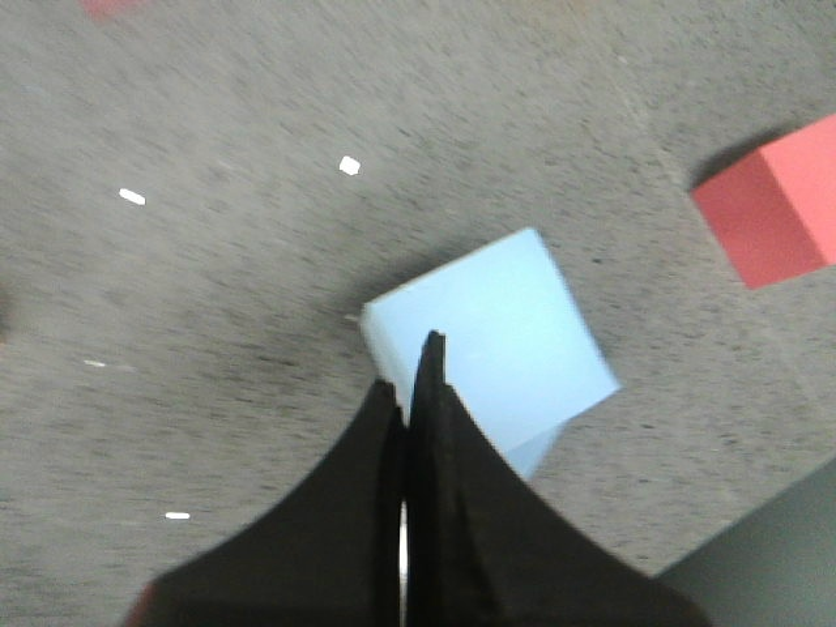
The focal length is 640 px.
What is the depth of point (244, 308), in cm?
31.0
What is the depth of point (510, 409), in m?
0.196
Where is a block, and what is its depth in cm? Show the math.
Pixel: (767, 208)
Edge pixels: (760, 148), (814, 270)
Size in pixels = sqrt((814 - 760)**2 + (270 - 148)**2) = 133 px
Actual size ~ 6.0 cm
Depth = focal length * actual size / size in pixels = 640 * 6.0 / 133 = 28.9 cm
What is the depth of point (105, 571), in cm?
28.0
